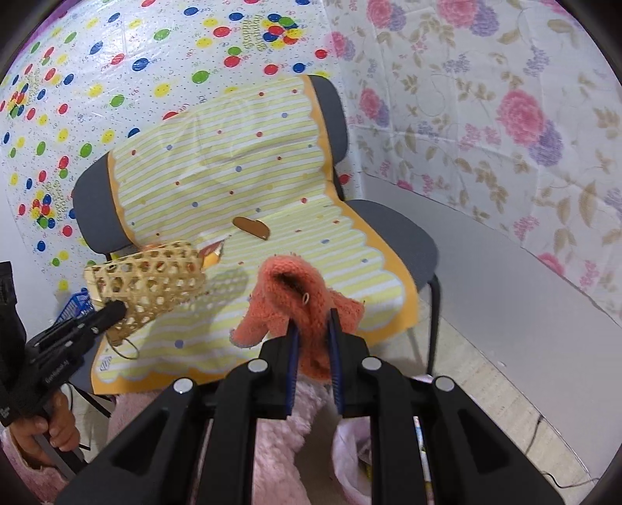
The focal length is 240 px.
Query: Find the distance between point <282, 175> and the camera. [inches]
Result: 21.9 inches
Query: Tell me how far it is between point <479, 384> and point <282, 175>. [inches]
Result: 32.4 inches
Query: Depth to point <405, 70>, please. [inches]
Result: 17.2 inches
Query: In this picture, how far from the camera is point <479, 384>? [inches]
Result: 20.6 inches
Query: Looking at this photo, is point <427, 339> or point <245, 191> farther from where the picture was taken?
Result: point <427, 339>
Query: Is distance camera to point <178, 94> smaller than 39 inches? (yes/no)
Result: yes
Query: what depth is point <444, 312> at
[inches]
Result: 28.9 inches
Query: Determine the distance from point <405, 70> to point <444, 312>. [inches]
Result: 30.3 inches
